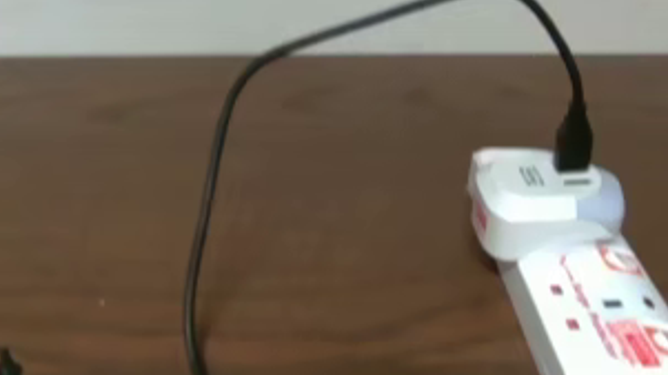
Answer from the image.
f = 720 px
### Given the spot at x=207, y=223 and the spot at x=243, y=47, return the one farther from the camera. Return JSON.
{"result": "spot at x=243, y=47"}

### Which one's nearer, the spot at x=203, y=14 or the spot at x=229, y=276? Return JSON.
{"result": "spot at x=229, y=276"}

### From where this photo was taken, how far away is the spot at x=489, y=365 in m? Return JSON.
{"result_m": 0.323}

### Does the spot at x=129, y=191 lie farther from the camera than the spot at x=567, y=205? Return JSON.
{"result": true}

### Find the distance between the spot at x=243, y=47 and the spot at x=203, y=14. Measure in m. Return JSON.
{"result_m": 0.044}

